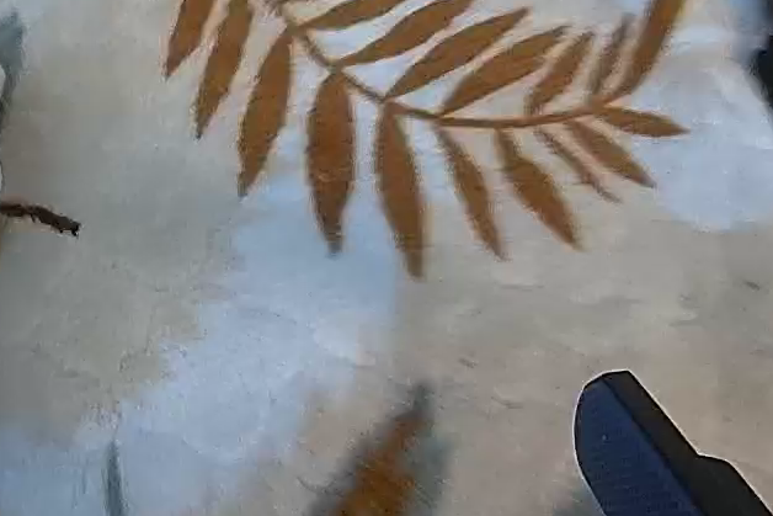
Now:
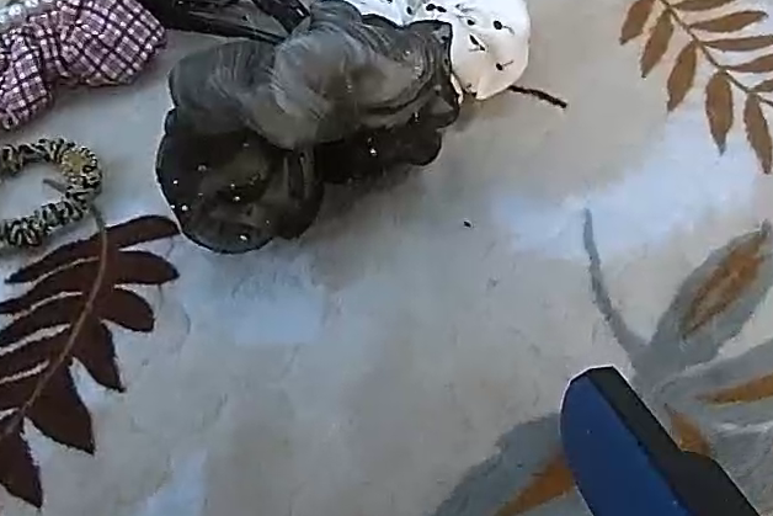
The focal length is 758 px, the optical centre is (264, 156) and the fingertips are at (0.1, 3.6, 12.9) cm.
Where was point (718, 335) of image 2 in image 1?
out of view
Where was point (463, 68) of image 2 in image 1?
out of view
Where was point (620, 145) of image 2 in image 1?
[164, 292]
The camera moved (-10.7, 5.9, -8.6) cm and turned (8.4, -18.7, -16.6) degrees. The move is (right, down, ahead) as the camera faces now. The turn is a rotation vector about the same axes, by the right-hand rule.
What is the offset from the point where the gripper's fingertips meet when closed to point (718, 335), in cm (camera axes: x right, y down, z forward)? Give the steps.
Same point in image 1: out of view, so can't triangulate
Depth ≈ 17.8 cm
Right of the camera ≈ 12.5 cm
Down from the camera ≈ 4.9 cm
Offset = (right, down, depth) - fingertips = (12.5, 4.9, 17.8) - (0.1, 3.6, 12.9) = (12.4, 1.3, 4.9) cm
Between the fingers? no
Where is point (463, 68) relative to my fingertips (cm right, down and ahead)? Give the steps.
Same point in image 1: out of view, so can't triangulate
Depth ≈ 26.0 cm
Right of the camera ≈ 7.0 cm
Down from the camera ≈ -3.1 cm
Offset = (right, down, depth) - fingertips = (7.0, -3.1, 26.0) - (0.1, 3.6, 12.9) = (6.9, -6.7, 13.1) cm
Between the fingers? no
